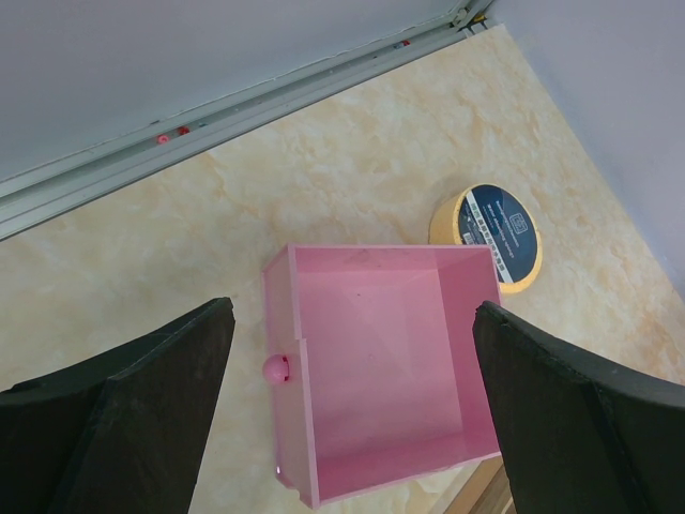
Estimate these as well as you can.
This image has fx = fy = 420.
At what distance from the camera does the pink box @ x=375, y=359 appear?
33.5 cm.

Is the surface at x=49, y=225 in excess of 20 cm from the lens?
Yep.

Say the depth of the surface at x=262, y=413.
29.2 cm.

